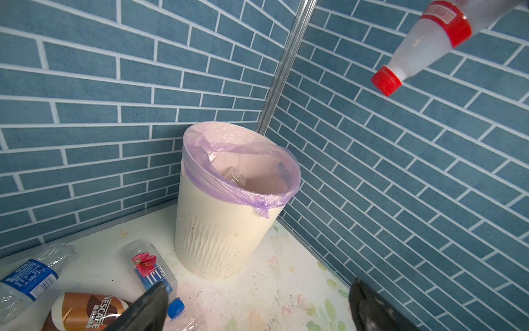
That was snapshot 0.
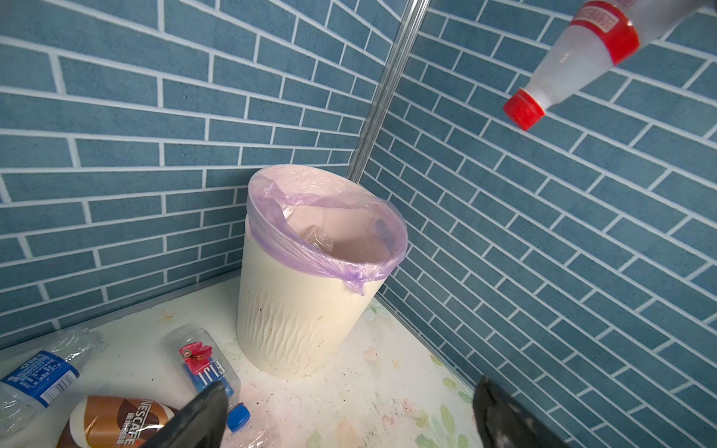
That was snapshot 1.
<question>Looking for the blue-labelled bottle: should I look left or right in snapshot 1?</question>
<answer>Left</answer>
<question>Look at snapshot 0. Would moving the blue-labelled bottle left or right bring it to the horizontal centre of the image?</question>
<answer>Right</answer>
